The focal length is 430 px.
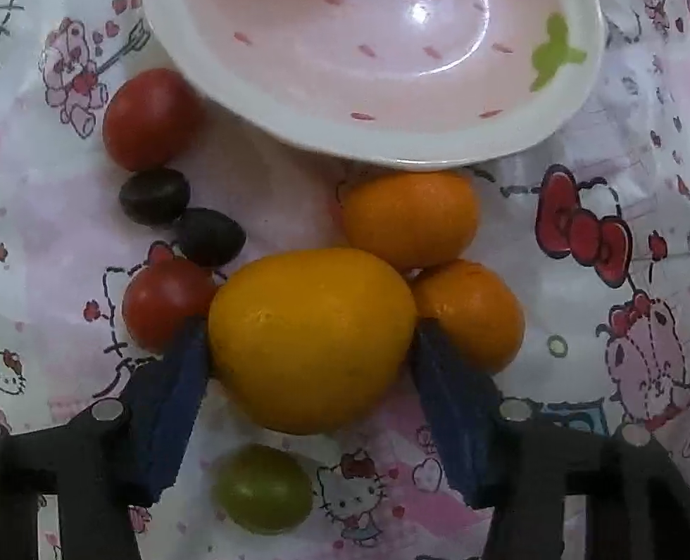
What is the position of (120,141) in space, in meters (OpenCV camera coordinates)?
(-0.074, -0.044, 0.124)

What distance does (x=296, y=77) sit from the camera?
147 millimetres

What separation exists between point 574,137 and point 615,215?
0.038 m

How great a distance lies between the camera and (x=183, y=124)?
13.0 cm

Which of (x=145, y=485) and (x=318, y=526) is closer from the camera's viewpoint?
(x=145, y=485)

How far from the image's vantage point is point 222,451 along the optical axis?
0.459 feet

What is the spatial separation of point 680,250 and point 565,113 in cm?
9.5

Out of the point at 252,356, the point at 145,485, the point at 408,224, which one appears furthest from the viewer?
the point at 408,224

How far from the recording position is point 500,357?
5.13 inches

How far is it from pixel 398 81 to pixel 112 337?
0.143 metres

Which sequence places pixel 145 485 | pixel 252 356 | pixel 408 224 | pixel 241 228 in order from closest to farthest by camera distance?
pixel 145 485, pixel 252 356, pixel 408 224, pixel 241 228

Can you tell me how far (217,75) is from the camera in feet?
0.412

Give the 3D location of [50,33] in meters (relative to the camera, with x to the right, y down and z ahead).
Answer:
(-0.121, -0.098, 0.126)

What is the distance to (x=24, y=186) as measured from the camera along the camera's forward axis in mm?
128

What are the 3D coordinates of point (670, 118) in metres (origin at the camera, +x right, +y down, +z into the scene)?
(0.171, -0.074, 0.165)

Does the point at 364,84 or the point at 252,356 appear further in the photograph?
the point at 364,84

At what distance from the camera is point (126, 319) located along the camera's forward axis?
12.6 centimetres

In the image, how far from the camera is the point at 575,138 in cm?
16.2

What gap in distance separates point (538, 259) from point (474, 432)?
10.4 cm

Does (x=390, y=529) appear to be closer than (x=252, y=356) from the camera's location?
No

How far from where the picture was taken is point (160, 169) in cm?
13.5

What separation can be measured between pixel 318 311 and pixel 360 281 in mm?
14

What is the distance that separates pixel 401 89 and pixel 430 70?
18 mm
